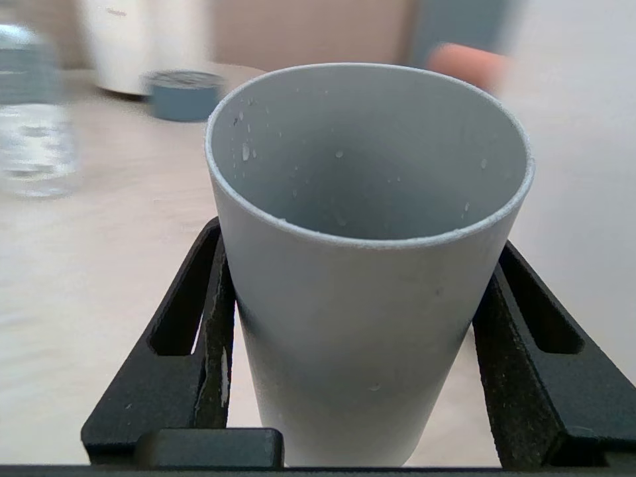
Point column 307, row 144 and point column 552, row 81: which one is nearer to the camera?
Point column 307, row 144
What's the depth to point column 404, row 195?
About 14.4 centimetres
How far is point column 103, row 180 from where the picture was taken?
About 53.1 centimetres
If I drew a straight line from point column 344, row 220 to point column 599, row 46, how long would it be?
About 17.8 centimetres
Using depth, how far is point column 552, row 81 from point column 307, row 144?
About 18.4 centimetres
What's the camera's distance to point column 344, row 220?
About 15.3 centimetres
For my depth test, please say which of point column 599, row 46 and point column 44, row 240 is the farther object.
Point column 44, row 240
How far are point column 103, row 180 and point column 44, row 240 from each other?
About 14.1 centimetres
